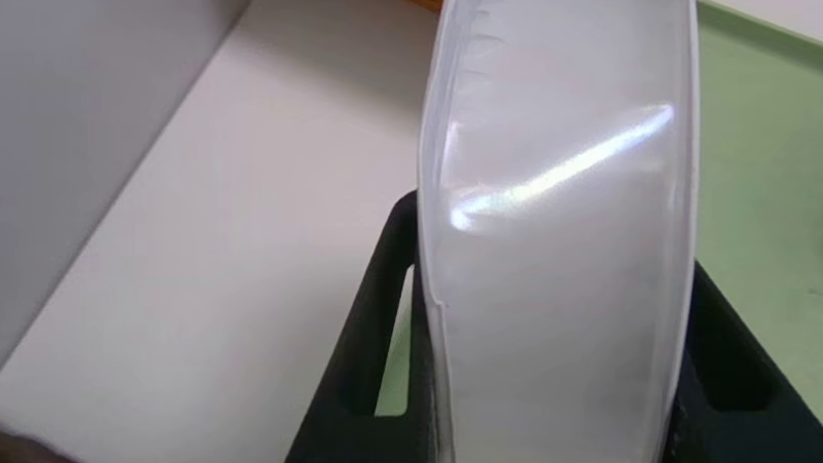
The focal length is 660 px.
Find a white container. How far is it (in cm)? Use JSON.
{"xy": [559, 129], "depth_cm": 12.6}
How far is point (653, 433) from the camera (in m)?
0.129
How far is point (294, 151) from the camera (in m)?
0.334
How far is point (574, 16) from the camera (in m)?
0.142
